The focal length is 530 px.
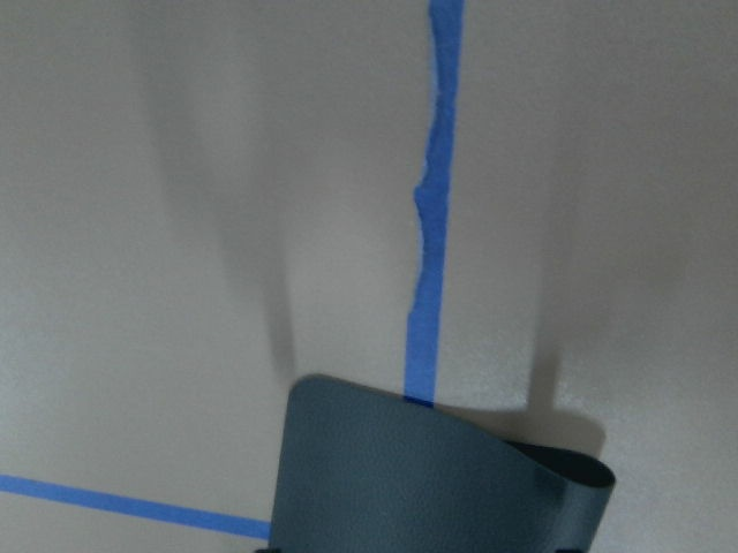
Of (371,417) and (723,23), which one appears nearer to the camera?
(723,23)

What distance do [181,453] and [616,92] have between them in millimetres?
192

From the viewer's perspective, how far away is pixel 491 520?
17.2cm

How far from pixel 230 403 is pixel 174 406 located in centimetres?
2.3

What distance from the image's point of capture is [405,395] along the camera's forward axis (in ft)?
0.573

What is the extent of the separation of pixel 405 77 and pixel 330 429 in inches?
4.56

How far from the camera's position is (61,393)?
0.683ft

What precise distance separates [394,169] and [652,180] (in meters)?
0.067

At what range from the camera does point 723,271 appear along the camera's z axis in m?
0.141

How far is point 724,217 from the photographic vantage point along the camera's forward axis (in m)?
0.136

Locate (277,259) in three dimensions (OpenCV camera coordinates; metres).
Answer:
(-0.029, -0.005, 0.167)

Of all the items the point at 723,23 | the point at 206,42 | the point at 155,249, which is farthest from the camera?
the point at 155,249

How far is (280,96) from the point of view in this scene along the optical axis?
148 mm

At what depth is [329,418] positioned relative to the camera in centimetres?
18.2

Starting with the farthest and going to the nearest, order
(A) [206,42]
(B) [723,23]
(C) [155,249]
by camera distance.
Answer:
(C) [155,249], (A) [206,42], (B) [723,23]

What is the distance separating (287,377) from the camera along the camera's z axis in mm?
183

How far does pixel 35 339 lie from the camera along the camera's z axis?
20.0 centimetres

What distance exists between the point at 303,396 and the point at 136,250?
0.074 m

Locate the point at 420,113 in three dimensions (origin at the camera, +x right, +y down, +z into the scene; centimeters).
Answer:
(1.4, -4.3, 14.2)

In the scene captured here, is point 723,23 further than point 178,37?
No

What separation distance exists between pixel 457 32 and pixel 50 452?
0.738 feet

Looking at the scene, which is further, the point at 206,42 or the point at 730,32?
the point at 206,42

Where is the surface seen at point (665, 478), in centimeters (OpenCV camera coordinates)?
(9.4, 6.5, 16.8)
